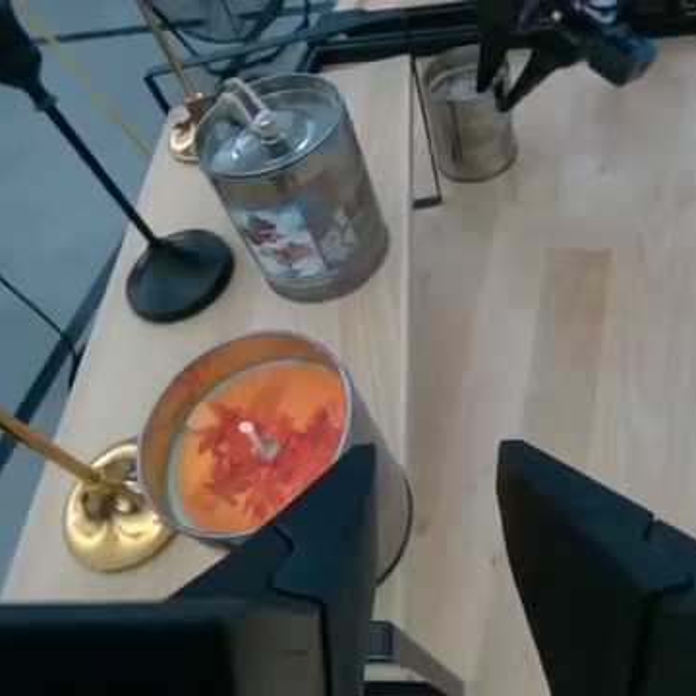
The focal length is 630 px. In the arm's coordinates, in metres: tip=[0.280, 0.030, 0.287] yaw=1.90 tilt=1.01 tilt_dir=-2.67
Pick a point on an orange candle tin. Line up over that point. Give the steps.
Orange candle tin: at (260, 414)
Going straight down, the gripper lands: below the image
Error right in the image ≈ -0.067 m
Error up in the image ≈ 0.061 m
Image right, in the arm's axes = (cos(yaw), sin(yaw)) = (cos(1.90), sin(1.90)) = (-0.323, 0.946)
Image up, in the arm's axes = (-sin(yaw), cos(yaw)) = (-0.946, -0.323)
Move = error right * image right + error up * image up = -0.067 * (-0.323, 0.946) + 0.061 * (-0.946, -0.323) = (-0.036, -0.083) m
Target = tip + move = (0.280, 0.030) + (-0.036, -0.083) = (0.244, -0.053) m
Length of the move = sqrt((-0.036)^2 + (-0.083)^2) = 0.090 m
Lined up before moving (within 0.02 m)? 0.090 >= 0.02, so no
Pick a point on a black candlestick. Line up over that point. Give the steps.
Black candlestick: at (182, 269)
Going straight down, the gripper lands: below the image
Error right in the image ≈ -0.157 m
Error up in the image ≈ 0.209 m
Image right, in the arm's axes = (cos(yaw), sin(yaw)) = (cos(1.90), sin(1.90)) = (-0.323, 0.946)
Image up, in the arm's axes = (-sin(yaw), cos(yaw)) = (-0.946, -0.323)
Move = error right * image right + error up * image up = -0.157 * (-0.323, 0.946) + 0.209 * (-0.946, -0.323) = (-0.147, -0.216) m
Target = tip + move = (0.280, 0.030) + (-0.147, -0.216) = (0.133, -0.186) m
Length of the move = sqrt((-0.147)^2 + (-0.216)^2) = 0.261 m
Lined up before moving (within 0.02 m)? 0.261 >= 0.02, so no
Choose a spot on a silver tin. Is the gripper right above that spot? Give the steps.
Silver tin: at (289, 180)
Going straight down, the gripper lands: below the image
Error right in the image ≈ -0.065 m
Error up in the image ≈ 0.178 m
Image right, in the arm's axes = (cos(yaw), sin(yaw)) = (cos(1.90), sin(1.90)) = (-0.323, 0.946)
Image up, in the arm's axes = (-sin(yaw), cos(yaw)) = (-0.946, -0.323)
Move = error right * image right + error up * image up = -0.065 * (-0.323, 0.946) + 0.178 * (-0.946, -0.323) = (-0.147, -0.119) m
Target = tip + move = (0.280, 0.030) + (-0.147, -0.119) = (0.133, -0.089) m
Length of the move = sqrt((-0.147)^2 + (-0.119)^2) = 0.189 m
Lined up (within 0.02 m)? 0.189 >= 0.02, so no
